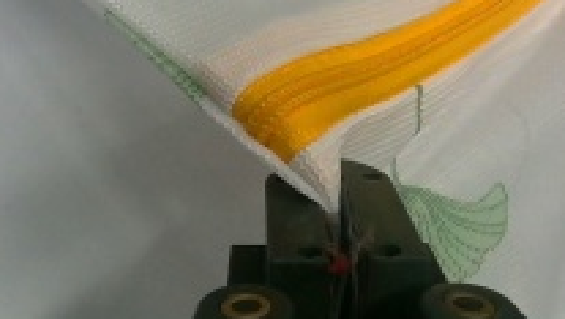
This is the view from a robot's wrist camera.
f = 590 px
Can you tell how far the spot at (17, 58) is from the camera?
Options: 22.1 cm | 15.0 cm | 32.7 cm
15.0 cm

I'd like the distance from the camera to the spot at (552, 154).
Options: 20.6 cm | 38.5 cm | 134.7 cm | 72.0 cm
20.6 cm

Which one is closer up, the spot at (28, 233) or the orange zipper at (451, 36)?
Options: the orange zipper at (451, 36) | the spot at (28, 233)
the spot at (28, 233)

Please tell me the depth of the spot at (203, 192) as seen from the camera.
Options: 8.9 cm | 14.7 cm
14.7 cm

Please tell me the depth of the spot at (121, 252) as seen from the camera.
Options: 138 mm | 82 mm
138 mm

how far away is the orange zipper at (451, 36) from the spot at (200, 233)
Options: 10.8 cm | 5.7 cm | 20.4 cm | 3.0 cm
10.8 cm

